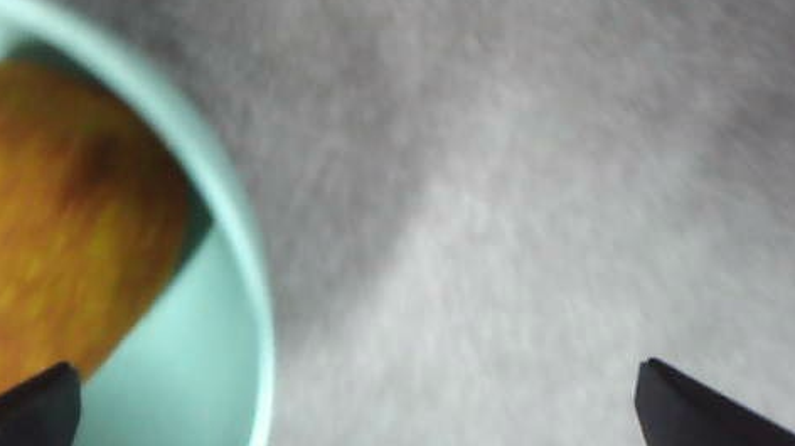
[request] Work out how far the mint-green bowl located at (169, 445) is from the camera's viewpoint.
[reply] It's roughly 16.1 cm from the lens.
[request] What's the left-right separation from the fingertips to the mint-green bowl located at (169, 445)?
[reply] For the mint-green bowl located at (169, 445): 4.1 cm left.
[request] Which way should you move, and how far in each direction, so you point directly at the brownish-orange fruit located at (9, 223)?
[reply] The offset is 5.7 cm left and 2.5 cm up.
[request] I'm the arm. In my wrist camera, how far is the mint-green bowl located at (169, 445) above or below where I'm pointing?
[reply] Estimate: 3.4 cm down.
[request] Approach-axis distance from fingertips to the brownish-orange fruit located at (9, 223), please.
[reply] 1.0 cm from the fingertips.
